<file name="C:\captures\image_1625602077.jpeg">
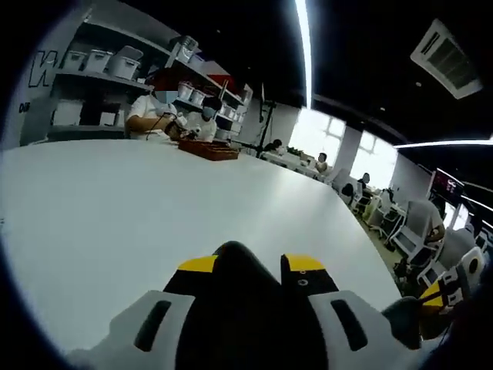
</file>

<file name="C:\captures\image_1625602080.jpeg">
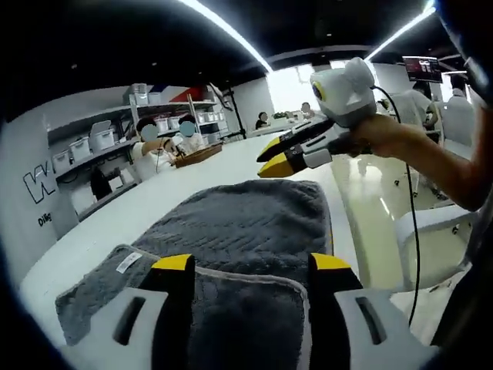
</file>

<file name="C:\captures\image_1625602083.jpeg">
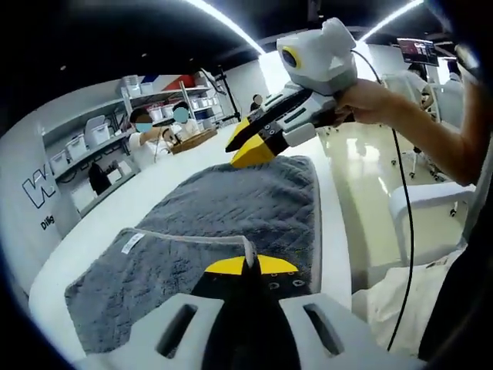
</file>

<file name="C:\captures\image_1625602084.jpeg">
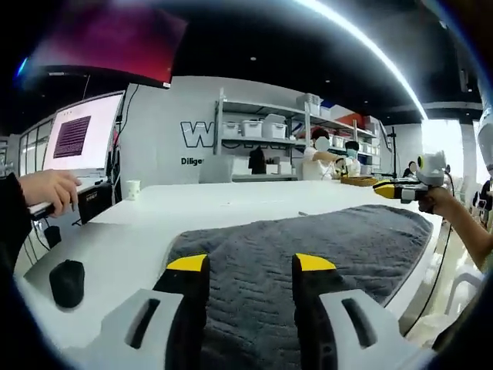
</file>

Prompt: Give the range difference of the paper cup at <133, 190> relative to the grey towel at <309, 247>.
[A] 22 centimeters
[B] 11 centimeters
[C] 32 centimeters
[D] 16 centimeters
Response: [C] 32 centimeters

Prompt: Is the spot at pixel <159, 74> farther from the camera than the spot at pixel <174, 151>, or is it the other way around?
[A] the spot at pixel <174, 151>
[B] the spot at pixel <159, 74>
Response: [A] the spot at pixel <174, 151>

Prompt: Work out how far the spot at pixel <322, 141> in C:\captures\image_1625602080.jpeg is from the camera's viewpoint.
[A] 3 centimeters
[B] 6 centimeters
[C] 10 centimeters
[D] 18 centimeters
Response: [D] 18 centimeters

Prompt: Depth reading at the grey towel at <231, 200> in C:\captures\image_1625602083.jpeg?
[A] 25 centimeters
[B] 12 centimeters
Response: [A] 25 centimeters

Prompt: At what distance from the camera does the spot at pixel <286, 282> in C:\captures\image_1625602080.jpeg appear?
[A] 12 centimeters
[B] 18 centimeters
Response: [A] 12 centimeters

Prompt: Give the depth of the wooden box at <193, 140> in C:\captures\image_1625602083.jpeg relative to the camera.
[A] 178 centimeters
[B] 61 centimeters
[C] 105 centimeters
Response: [C] 105 centimeters

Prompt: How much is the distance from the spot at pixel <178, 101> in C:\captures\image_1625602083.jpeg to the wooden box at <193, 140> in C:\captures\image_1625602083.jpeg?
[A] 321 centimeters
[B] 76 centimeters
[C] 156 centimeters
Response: [A] 321 centimeters

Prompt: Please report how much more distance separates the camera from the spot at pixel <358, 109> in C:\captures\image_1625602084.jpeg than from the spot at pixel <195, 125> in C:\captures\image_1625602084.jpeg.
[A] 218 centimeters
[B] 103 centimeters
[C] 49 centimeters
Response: [B] 103 centimeters

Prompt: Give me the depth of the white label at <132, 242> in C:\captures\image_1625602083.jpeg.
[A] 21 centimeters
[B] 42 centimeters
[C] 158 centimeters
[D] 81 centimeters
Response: [A] 21 centimeters

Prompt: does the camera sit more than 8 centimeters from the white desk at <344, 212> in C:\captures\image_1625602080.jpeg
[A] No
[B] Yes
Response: [B] Yes

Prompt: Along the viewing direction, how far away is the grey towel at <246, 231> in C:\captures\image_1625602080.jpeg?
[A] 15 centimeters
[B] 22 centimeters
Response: [B] 22 centimeters

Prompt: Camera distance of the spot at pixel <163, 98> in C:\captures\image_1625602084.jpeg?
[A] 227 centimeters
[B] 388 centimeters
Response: [A] 227 centimeters

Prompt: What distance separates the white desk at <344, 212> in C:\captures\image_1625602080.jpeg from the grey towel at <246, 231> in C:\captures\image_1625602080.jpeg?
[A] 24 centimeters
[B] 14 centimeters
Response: [B] 14 centimeters

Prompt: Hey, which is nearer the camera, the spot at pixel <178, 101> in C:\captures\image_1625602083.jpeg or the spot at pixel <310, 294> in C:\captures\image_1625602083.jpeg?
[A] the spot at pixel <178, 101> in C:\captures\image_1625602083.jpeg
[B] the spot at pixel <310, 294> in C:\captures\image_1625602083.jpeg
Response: [B] the spot at pixel <310, 294> in C:\captures\image_1625602083.jpeg

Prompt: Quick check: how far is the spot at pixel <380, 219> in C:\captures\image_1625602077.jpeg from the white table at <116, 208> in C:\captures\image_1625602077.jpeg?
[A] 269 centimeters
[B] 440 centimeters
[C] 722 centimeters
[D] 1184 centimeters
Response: [B] 440 centimeters

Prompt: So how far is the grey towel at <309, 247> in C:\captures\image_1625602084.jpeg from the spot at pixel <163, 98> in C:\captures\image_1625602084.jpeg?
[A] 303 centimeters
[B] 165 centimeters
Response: [A] 303 centimeters

